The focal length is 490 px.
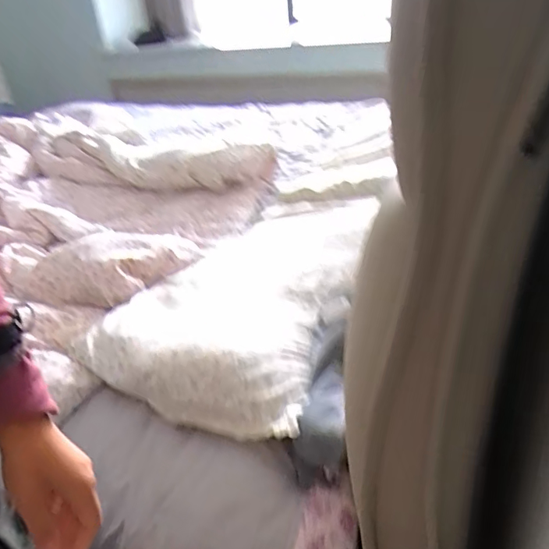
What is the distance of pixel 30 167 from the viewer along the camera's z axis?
5.436ft

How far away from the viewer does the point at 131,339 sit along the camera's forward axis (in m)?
0.773

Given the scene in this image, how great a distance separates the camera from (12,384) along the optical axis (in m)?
0.393

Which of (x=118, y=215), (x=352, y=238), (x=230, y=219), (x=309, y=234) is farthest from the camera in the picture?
(x=118, y=215)

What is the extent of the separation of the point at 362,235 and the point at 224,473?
0.523 m

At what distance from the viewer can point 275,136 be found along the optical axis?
6.468 feet

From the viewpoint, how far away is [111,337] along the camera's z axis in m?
0.799

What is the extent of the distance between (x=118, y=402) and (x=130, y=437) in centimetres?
7.9

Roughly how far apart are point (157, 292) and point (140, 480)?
375 mm

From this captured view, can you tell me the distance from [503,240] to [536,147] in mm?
69

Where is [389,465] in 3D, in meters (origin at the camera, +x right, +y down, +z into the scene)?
(0.122, 0.202, 0.519)

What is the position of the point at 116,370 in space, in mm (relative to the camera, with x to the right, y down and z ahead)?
(-244, 147, 756)

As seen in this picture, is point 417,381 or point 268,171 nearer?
point 417,381

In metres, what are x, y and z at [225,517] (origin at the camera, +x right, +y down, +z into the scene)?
(-0.056, 0.281, 0.566)

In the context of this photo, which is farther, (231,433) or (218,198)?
(218,198)

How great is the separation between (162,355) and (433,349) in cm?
41.3

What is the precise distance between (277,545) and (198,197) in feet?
3.398

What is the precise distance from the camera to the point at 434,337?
0.418 metres

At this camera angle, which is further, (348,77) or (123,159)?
(348,77)

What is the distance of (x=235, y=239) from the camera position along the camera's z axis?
116.3 cm

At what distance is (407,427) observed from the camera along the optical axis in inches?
19.51

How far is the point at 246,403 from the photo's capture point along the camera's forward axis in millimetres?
652

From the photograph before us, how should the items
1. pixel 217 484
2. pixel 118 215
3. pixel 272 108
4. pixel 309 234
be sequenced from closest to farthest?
pixel 217 484, pixel 309 234, pixel 118 215, pixel 272 108
